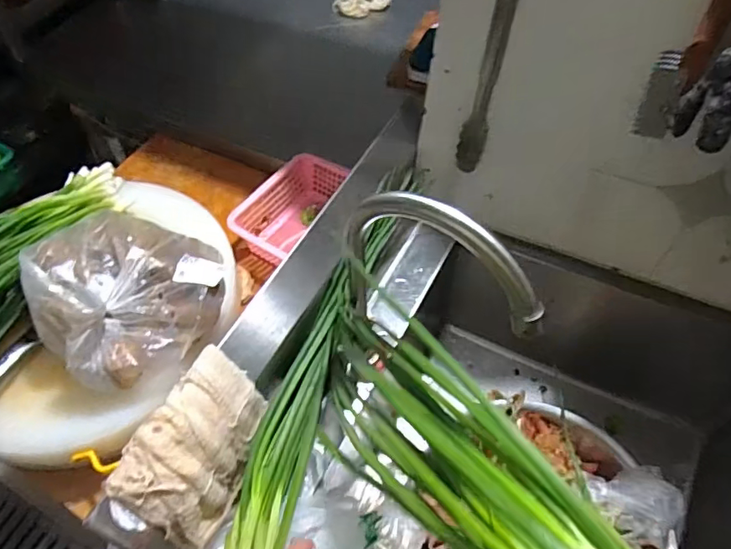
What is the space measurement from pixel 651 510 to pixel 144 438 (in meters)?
0.540

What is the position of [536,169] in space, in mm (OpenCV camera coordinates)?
(193, -119, 640)

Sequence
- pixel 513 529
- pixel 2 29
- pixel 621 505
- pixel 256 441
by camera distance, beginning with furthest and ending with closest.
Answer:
pixel 2 29 > pixel 621 505 > pixel 256 441 > pixel 513 529

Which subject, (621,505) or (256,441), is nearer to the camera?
(256,441)

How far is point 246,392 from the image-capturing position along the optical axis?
46.2 centimetres

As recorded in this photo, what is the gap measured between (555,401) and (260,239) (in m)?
0.492

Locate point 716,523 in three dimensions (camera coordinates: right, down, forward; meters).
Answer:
(0.451, 0.325, 0.720)

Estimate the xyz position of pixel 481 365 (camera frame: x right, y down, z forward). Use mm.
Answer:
(173, 140, 822)

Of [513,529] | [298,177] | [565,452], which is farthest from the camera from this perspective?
[298,177]

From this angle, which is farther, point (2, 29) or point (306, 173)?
point (2, 29)

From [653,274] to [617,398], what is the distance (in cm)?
23.1

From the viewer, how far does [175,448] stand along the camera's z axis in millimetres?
407

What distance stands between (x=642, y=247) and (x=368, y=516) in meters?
0.422

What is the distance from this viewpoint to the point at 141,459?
0.397 m

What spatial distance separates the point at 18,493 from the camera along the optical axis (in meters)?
1.216

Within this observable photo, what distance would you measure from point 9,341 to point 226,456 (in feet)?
1.063

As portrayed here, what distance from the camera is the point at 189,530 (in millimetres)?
415

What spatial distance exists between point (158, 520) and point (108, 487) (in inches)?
1.92

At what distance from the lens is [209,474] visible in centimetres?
43.0

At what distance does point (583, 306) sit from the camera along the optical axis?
0.810 m

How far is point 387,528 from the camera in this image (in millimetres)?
473

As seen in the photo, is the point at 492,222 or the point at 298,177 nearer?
the point at 492,222

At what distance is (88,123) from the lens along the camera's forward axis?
110.6 centimetres
